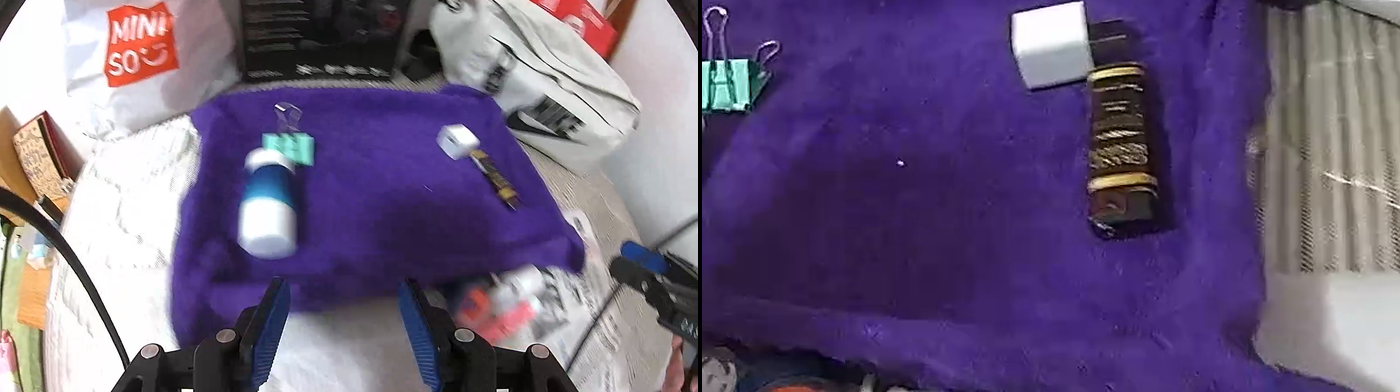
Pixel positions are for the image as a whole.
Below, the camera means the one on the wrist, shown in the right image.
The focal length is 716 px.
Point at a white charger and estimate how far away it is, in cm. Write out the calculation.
Location: (1051, 40)
Opposite edges: (1044, 8), (1058, 87)
Apparent span = sqrt((1058 - 1044)^2 + (87 - 8)^2) = 80 px
True span: about 3.3 cm
Depth = focal length * true span / apparent span = 716 * 3.3 / 80 = 29.5 cm
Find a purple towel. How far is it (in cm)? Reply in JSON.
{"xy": [913, 211], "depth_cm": 26.1}
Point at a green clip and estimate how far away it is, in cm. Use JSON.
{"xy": [726, 84], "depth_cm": 31.5}
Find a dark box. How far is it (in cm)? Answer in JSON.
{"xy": [1124, 155], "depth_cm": 24.8}
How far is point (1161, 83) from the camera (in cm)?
27.8
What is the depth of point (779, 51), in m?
0.34
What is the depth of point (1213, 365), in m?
0.17
